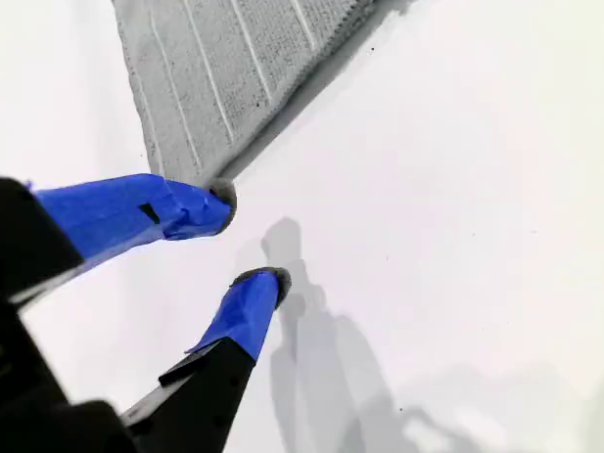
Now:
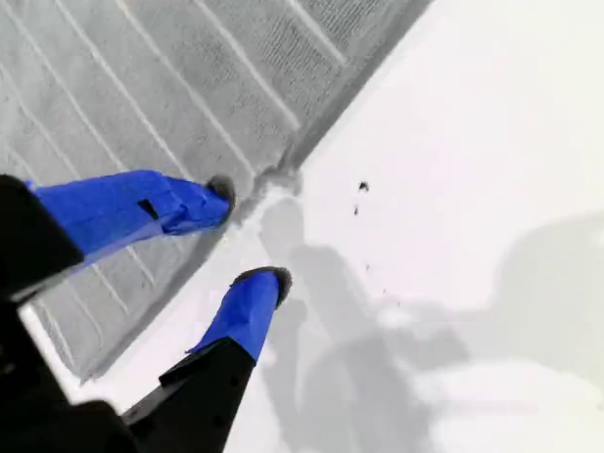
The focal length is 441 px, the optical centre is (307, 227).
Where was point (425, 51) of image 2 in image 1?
out of view
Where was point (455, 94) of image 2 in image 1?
out of view
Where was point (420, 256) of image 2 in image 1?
out of view
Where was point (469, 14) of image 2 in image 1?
out of view
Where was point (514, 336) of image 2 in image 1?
out of view
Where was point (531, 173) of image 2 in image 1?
out of view
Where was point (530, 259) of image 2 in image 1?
out of view
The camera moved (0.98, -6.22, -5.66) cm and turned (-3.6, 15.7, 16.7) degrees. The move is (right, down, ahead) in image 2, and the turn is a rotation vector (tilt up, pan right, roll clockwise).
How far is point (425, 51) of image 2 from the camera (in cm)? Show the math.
Match in image 1: out of view, so can't triangulate
Depth ~ 13.9 cm
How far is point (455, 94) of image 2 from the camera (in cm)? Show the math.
Match in image 1: out of view, so can't triangulate
Depth ~ 13.7 cm
